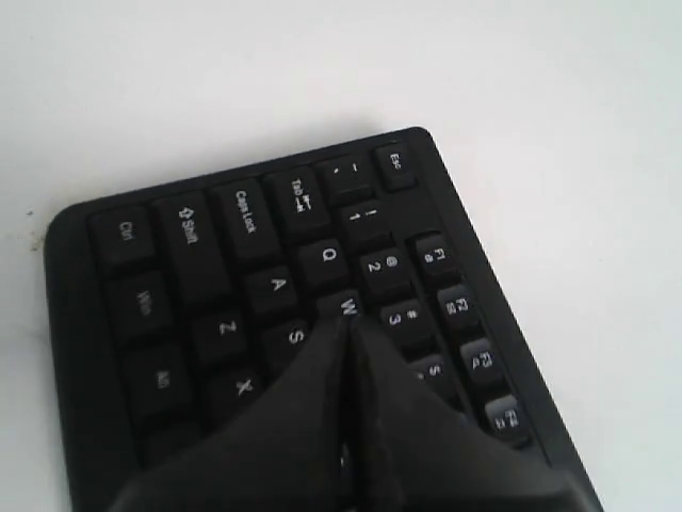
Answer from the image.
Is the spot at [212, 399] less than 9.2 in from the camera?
yes

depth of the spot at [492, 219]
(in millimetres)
That's 214 mm.

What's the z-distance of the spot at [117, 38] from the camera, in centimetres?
Its depth is about 21.3 cm.

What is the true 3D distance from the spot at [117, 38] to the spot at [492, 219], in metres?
Best guess: 0.168 m.

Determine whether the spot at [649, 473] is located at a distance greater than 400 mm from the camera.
no

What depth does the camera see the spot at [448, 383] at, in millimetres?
Estimated at 165 mm.

